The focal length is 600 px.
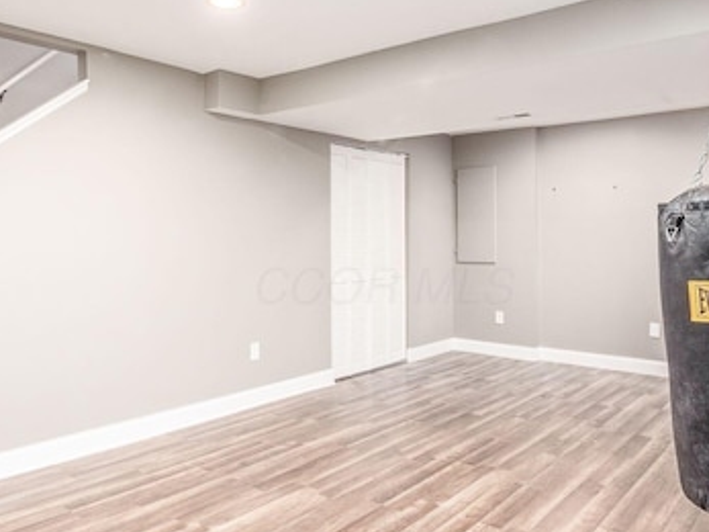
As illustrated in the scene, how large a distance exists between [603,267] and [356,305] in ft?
7.83

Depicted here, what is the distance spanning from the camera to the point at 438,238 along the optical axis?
260 inches

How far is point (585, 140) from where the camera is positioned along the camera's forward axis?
19.0 ft

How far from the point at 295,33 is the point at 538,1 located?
1319 millimetres

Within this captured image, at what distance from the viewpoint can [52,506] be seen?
2977 millimetres

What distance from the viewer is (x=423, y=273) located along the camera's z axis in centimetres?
643

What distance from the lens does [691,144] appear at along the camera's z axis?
203 inches

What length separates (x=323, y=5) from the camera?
302 cm

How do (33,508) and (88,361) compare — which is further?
(88,361)

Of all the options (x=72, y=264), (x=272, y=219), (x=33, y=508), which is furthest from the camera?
(x=272, y=219)

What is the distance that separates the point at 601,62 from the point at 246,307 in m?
2.92

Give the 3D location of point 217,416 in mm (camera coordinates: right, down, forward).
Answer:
(-972, 1083, 4360)

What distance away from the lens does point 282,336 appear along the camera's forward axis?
16.0 ft

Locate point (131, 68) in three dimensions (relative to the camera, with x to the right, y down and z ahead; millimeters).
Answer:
(-1385, -1231, 3906)

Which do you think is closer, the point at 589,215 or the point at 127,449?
the point at 127,449

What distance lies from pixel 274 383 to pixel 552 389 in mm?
2310

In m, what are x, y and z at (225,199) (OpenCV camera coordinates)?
(-0.92, -0.48, 4.46)

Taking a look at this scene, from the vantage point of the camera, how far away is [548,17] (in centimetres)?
305

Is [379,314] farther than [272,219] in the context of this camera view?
Yes

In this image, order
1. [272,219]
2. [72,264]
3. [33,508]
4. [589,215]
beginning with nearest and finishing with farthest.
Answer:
[33,508] → [72,264] → [272,219] → [589,215]

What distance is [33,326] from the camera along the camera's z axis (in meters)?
3.50

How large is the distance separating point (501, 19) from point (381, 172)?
2828mm

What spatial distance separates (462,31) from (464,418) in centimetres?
255
